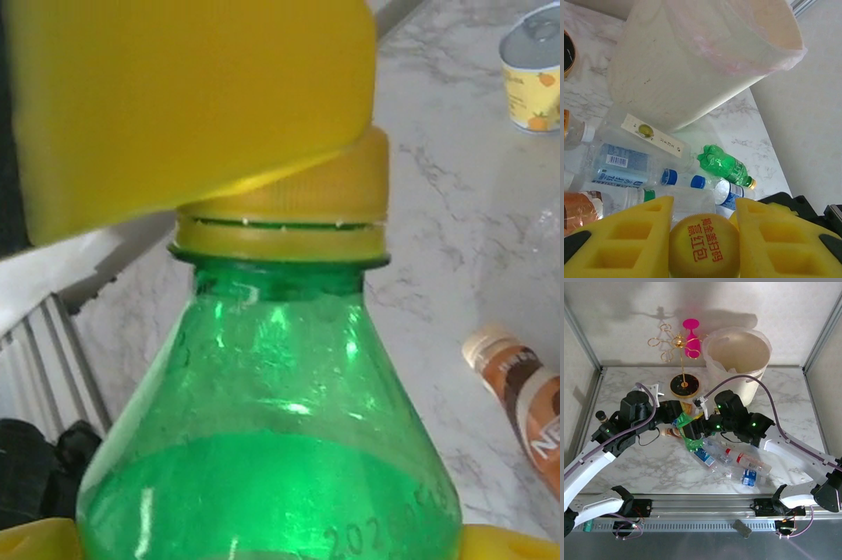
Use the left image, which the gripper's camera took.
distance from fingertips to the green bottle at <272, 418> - 3.2 cm.
